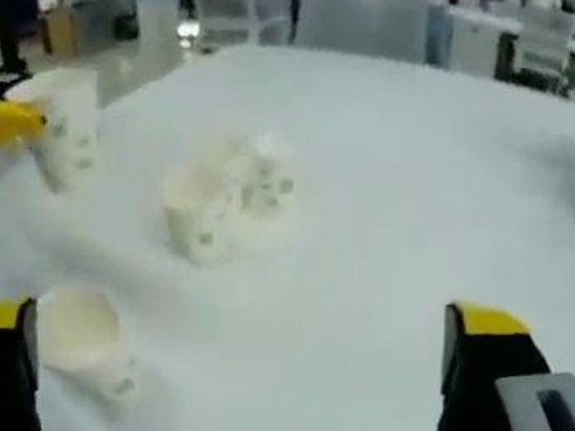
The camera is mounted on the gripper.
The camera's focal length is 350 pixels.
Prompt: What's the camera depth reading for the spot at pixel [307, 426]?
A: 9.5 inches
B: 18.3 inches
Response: A

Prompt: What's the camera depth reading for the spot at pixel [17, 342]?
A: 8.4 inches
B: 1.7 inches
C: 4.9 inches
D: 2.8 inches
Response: D

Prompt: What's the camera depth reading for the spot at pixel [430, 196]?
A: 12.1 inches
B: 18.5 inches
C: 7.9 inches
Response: B

